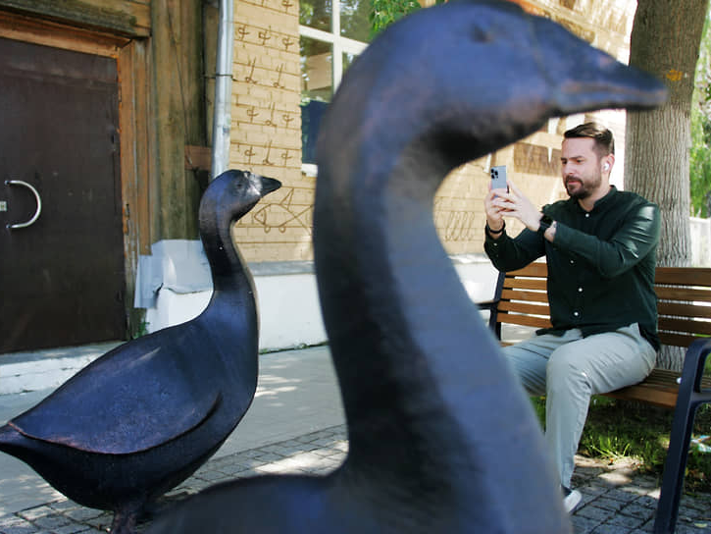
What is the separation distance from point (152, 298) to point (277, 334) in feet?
4.58

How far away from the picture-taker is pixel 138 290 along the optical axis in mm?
6063

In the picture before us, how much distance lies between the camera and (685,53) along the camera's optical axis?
14.7 ft

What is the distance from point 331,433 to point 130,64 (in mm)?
3956

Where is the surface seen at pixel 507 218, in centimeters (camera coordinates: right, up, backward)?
(247, 79, -1066)

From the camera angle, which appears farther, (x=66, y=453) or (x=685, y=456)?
(x=685, y=456)

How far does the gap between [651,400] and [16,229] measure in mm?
4883

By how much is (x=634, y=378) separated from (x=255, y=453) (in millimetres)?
2083

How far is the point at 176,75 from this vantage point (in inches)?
239

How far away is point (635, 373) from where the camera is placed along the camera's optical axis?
3.09 metres

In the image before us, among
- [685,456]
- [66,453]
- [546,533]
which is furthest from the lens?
[685,456]

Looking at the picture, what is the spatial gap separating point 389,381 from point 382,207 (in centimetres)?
24

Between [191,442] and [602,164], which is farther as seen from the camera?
[602,164]

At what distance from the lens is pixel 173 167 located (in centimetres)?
604

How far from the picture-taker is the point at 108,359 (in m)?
2.34

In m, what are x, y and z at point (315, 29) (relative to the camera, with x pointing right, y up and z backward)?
(-0.47, 2.75, -7.56)

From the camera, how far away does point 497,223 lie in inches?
118

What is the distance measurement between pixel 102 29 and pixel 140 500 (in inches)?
182

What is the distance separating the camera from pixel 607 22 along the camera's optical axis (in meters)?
11.8

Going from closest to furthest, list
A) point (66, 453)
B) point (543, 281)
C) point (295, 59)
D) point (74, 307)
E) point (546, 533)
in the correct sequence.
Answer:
1. point (546, 533)
2. point (66, 453)
3. point (543, 281)
4. point (74, 307)
5. point (295, 59)

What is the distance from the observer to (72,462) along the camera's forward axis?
2.12m

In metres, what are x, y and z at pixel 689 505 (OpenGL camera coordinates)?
(1.56, -1.11, -3.08)
